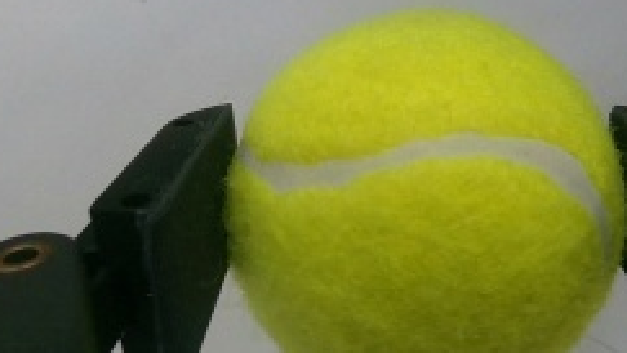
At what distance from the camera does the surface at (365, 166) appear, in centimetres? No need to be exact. About 8 centimetres.
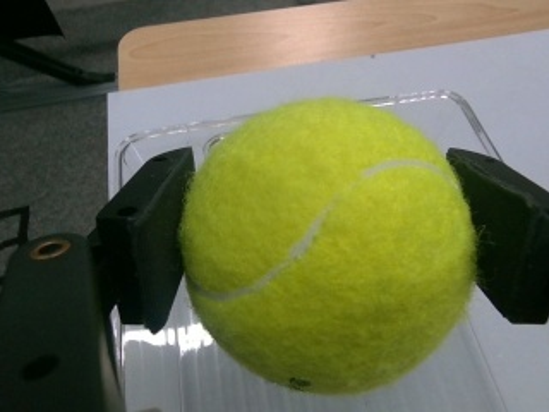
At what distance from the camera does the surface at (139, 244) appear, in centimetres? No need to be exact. About 8 centimetres.
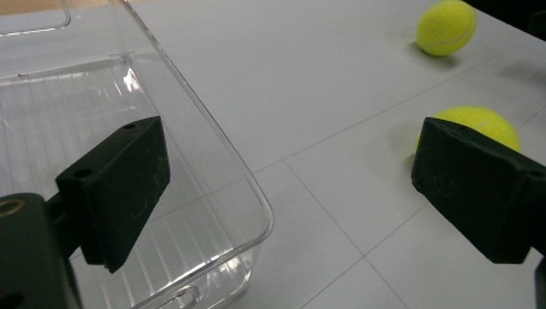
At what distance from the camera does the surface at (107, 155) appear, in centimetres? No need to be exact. About 7 centimetres.
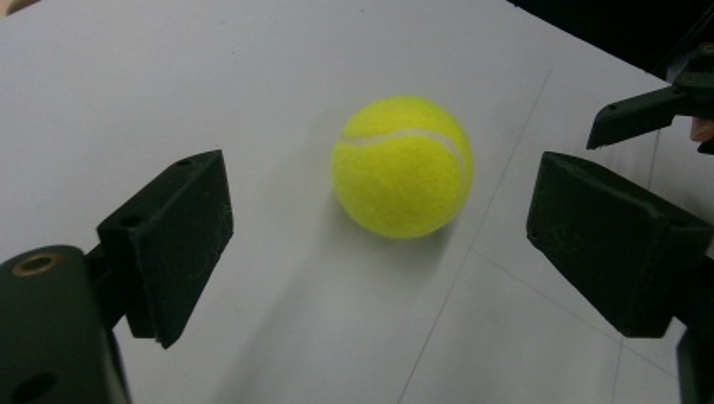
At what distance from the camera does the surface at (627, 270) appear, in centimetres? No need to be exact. About 7 centimetres.
